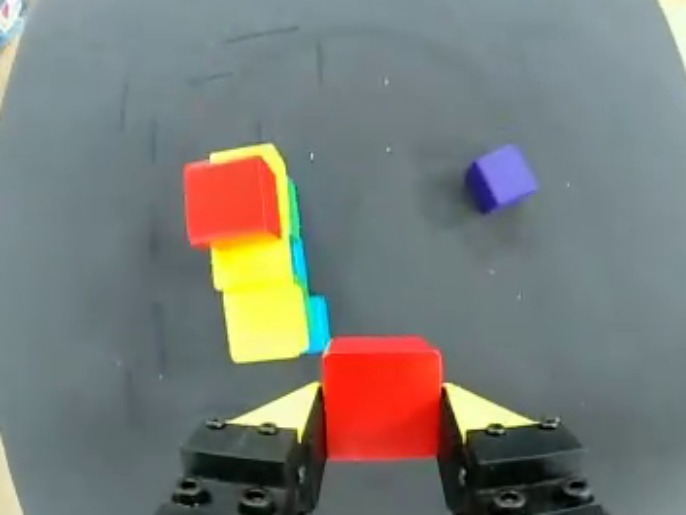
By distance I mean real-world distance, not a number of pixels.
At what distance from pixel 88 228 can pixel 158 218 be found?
0.218 feet

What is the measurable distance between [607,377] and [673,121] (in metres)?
0.224

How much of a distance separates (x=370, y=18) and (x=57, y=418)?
40.7cm

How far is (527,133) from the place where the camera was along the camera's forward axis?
25.7 cm

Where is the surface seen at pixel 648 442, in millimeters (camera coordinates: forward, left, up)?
(228, -230, -149)

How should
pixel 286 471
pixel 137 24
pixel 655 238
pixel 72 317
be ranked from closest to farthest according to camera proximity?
pixel 286 471, pixel 655 238, pixel 72 317, pixel 137 24

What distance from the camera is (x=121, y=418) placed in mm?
256

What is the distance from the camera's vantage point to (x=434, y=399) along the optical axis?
10.2 centimetres

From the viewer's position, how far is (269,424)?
8.4 centimetres

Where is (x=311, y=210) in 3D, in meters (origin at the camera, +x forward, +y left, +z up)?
(0.261, 0.020, 0.030)

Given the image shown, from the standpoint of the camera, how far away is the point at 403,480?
0.240 meters

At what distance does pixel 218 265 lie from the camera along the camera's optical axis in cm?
17.0

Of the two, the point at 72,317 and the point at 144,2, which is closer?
the point at 72,317

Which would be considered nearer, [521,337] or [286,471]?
[286,471]

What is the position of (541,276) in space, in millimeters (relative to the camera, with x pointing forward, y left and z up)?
(247, -130, -14)

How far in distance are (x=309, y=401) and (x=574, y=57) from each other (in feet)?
1.043

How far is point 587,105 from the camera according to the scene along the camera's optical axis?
10.07 inches

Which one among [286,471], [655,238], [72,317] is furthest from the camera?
[72,317]

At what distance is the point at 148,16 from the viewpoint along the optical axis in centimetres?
28.8

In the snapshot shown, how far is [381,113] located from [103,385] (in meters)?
0.283

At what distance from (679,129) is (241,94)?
360 mm

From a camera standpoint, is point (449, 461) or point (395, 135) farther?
point (395, 135)

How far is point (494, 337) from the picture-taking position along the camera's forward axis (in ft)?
0.806
